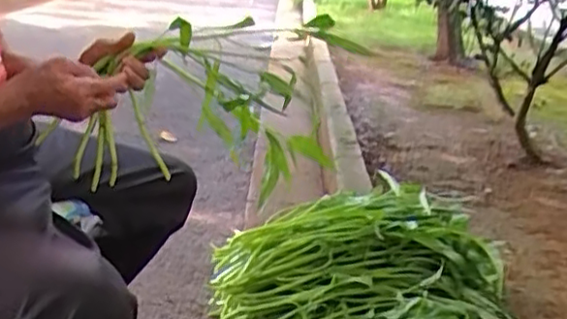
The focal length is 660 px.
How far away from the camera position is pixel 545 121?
206.8 cm

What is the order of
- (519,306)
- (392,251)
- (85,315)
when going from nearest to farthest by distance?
(85,315)
(392,251)
(519,306)

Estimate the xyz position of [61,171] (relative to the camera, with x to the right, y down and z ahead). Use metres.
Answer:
(-0.331, 0.017, 0.987)

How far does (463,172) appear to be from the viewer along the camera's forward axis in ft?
6.343

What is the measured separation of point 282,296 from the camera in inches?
47.80

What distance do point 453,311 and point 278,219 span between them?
36.6cm

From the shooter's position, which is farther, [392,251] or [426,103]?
[426,103]

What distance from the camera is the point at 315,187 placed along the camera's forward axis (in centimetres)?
207.1

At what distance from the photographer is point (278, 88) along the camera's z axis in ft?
2.964

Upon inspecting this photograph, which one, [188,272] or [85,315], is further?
[188,272]

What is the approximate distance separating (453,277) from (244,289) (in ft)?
1.248

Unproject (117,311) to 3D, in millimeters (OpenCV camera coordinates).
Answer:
(-157, 144, 627)

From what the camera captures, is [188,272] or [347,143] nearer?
[188,272]

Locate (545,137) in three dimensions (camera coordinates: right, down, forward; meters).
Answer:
(0.851, -0.073, 2.153)

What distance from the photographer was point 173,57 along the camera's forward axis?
0.937 metres

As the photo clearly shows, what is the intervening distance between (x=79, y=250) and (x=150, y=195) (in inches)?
16.15

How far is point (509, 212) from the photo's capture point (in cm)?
177.1

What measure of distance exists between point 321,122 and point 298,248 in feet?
3.475

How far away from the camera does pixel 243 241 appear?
4.199ft

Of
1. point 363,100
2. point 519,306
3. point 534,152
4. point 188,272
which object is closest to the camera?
point 519,306

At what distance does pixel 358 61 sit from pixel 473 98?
69.3 centimetres

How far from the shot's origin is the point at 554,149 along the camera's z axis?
83.49 inches

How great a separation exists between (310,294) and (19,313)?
65.5 centimetres
